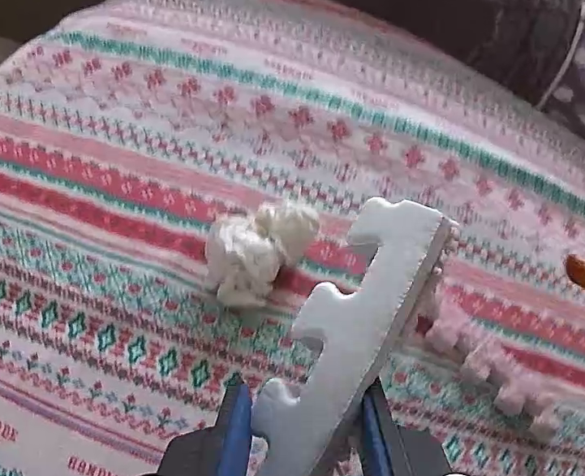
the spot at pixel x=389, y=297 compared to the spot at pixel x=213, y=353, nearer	the spot at pixel x=389, y=297
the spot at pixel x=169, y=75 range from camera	36cm
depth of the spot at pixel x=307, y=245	27cm
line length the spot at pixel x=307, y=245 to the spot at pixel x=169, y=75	18cm
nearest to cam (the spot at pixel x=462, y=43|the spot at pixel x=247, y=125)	the spot at pixel x=247, y=125
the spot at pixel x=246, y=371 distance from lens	25cm
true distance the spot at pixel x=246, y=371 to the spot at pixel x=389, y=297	15cm
